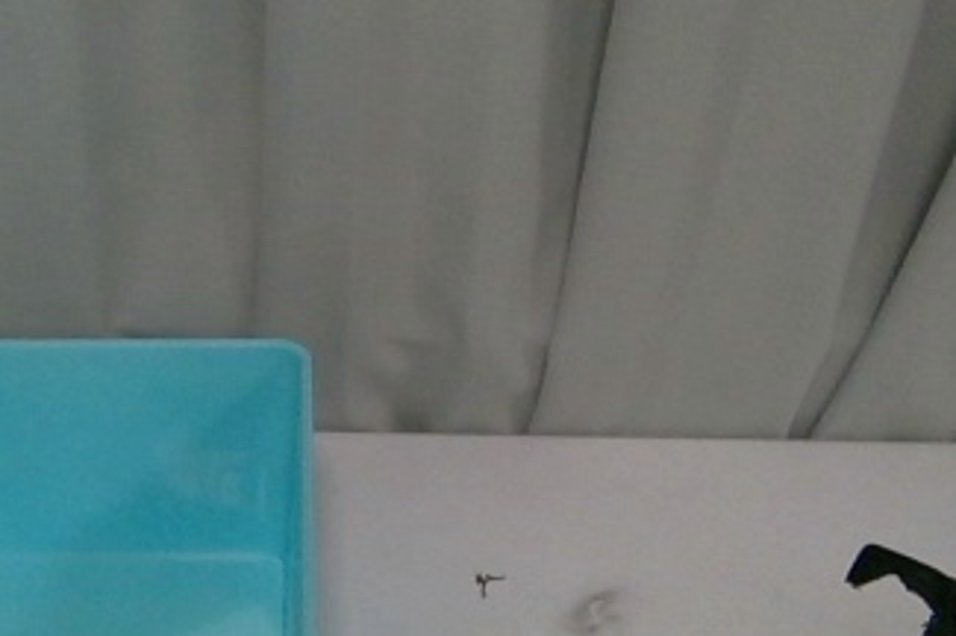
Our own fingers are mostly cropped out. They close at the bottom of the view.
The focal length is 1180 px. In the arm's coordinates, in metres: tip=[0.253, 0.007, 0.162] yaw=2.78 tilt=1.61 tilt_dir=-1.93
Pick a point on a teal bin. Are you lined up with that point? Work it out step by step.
Teal bin: at (101, 502)
Going straight down, the gripper lands: below the image
Offset right in the image ≈ -0.089 m
Offset up in the image ≈ 0.327 m
Image right, in the arm's axes = (cos(yaw), sin(yaw)) = (cos(2.78), sin(2.78)) = (-0.935, 0.354)
Image up, in the arm's axes = (-sin(yaw), cos(yaw)) = (-0.354, -0.935)
Move = offset right × image right + offset up × image up = -0.089 × (-0.935, 0.354) + 0.327 × (-0.354, -0.935) = (-0.033, -0.337) m
Target = tip + move = (0.253, 0.007) + (-0.033, -0.337) = (0.220, -0.330) m
Distance to move = √((-0.033)² + (-0.337)²) = 0.339 m
Lined up (within 0.02 m)? 0.339 ≥ 0.02, so no
